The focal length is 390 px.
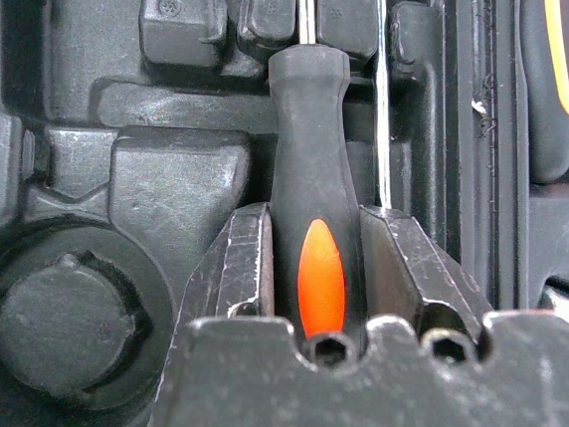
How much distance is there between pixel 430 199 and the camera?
0.11m

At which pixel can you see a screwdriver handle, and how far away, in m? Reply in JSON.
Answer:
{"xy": [313, 237], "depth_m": 0.085}

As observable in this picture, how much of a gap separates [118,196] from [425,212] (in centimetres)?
8.2

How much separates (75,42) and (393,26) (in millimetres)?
92

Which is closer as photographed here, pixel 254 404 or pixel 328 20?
pixel 254 404

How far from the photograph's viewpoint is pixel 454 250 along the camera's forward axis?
107 mm

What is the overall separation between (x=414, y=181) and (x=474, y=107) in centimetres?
2.6

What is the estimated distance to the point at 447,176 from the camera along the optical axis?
4.33 inches

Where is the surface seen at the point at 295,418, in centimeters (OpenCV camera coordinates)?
(0.1, 2.1, 4.1)

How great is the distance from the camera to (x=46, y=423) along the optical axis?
93mm

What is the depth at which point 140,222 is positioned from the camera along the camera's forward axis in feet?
0.31

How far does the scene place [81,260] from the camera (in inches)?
3.86

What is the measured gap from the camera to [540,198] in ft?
0.36

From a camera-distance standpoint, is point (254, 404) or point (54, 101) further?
point (54, 101)

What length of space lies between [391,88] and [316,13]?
0.099ft

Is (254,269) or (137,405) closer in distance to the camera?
(254,269)

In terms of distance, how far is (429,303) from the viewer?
6.1 cm

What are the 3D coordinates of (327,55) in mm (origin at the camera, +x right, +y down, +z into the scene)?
(10, -37, 91)
